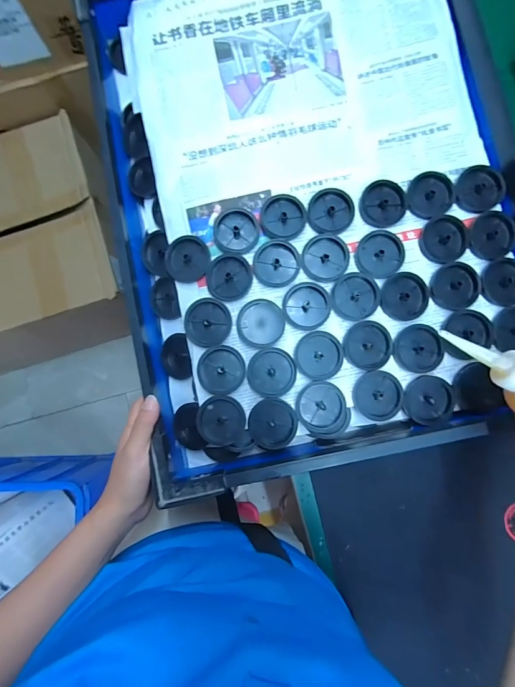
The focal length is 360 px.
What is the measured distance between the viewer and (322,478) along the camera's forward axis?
442mm

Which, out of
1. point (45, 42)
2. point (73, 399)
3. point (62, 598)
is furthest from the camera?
point (73, 399)

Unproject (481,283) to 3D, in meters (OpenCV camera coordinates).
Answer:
(0.249, -0.066, 0.399)

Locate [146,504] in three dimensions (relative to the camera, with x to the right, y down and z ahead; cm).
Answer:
(-11.2, 16.2, 36.1)

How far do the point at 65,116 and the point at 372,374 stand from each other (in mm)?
856

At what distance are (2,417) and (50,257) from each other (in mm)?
793

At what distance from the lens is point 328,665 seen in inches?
8.13

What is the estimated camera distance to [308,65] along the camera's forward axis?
43.1 cm

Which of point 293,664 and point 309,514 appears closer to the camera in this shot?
point 293,664

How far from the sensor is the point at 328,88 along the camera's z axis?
0.43 metres

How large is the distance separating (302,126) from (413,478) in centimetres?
43.7

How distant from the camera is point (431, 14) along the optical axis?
0.42 m

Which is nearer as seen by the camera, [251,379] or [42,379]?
[251,379]

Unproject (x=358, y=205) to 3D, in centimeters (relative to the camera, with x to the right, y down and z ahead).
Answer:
(11.6, -15.9, 41.2)

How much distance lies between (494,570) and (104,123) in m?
0.67

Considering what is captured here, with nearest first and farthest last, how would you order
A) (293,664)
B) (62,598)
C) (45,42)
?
(293,664), (62,598), (45,42)

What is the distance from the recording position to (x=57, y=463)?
1.11 meters

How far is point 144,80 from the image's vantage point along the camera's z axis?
1.419 ft

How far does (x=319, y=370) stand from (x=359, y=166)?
0.24 m

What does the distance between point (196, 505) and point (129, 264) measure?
318mm

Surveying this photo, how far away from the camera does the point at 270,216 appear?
1.355 ft

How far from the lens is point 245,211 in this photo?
1.376 feet

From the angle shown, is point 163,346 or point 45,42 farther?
point 45,42
